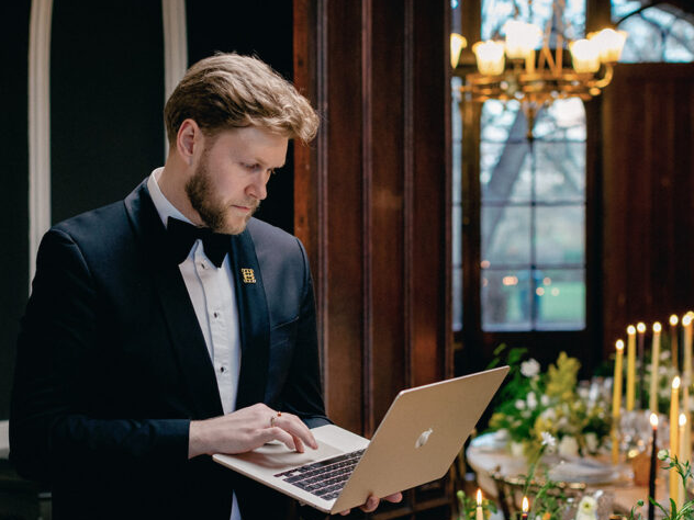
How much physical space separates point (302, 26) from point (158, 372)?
3.90ft

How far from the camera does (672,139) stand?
7.41m

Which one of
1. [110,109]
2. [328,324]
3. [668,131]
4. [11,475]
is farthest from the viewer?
[668,131]

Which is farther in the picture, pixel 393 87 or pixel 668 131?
pixel 668 131

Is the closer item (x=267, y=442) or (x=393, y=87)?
(x=267, y=442)

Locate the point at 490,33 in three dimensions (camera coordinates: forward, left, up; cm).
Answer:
(756, -99, 157)

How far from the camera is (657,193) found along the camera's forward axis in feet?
24.4

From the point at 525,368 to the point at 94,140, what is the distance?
1.88m

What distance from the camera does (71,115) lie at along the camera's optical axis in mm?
3838

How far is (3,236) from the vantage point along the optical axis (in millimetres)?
3609

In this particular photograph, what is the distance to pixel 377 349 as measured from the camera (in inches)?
115

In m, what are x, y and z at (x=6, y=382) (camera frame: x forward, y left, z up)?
(3.63, 1.16, -0.42)

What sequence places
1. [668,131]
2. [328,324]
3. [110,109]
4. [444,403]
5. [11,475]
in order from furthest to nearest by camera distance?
[668,131] > [110,109] > [11,475] > [328,324] > [444,403]

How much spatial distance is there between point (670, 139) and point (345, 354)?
5.20 m

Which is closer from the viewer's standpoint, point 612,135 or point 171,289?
point 171,289

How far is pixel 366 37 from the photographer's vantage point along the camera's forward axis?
9.37ft

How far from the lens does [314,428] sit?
186 centimetres

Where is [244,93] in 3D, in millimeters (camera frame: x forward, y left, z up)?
(1690, 161, 260)

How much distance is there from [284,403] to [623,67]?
6.05 metres

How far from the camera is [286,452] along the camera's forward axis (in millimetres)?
1682

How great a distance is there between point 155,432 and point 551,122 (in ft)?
20.7

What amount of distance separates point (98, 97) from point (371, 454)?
8.99ft

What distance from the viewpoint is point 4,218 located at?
3613 millimetres
